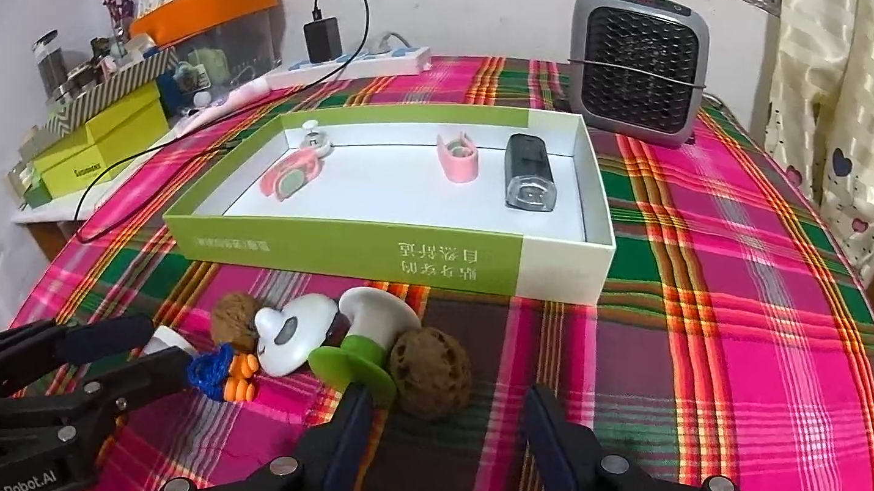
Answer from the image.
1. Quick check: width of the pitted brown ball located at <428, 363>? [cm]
2.5 cm, roughly.
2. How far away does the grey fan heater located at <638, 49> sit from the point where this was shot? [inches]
Maybe 8.5 in.
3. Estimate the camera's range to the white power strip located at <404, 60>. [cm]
It's 41.0 cm away.
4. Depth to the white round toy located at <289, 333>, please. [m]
Close to 0.130 m.
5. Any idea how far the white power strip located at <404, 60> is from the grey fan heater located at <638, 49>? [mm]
Around 300 mm, point to point.
